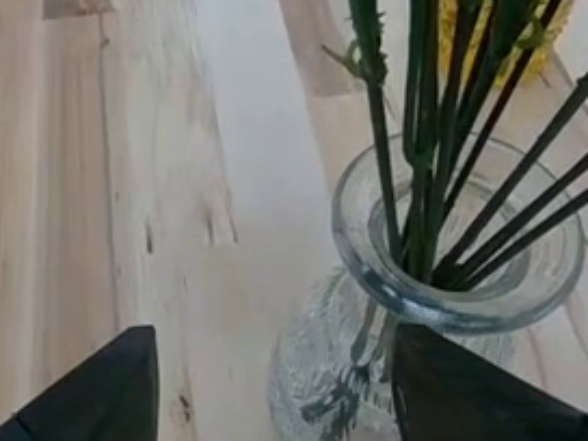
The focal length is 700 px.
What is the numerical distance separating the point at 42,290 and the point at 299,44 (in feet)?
0.612

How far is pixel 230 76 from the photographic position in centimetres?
36.1

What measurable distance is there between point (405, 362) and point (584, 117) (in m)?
0.287

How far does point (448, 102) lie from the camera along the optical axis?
0.132 m

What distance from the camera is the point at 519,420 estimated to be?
76mm

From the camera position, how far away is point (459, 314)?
0.153m

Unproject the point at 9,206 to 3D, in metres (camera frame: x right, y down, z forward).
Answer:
(-0.129, -0.006, 0.308)

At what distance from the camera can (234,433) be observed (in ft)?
0.833

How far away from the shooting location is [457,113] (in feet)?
0.437

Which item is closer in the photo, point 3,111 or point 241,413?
point 241,413

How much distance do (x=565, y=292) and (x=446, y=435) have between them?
78mm

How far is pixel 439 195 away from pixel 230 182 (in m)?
0.184

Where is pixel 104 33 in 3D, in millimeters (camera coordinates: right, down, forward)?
(-103, -102, 377)

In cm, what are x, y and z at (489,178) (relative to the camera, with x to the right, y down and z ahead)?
(4.1, -0.9, 15.8)

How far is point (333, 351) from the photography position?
0.185 meters

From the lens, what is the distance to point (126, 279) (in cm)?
28.9

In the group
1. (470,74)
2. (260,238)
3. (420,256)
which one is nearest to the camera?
(470,74)

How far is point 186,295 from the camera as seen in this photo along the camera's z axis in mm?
286

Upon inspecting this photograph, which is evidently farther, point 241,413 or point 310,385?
point 241,413

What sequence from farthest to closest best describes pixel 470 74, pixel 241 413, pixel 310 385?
pixel 241 413 > pixel 310 385 > pixel 470 74

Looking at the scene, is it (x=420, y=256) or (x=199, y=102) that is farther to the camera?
(x=199, y=102)

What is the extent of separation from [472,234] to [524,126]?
21.0cm

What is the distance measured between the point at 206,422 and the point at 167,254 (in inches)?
3.00
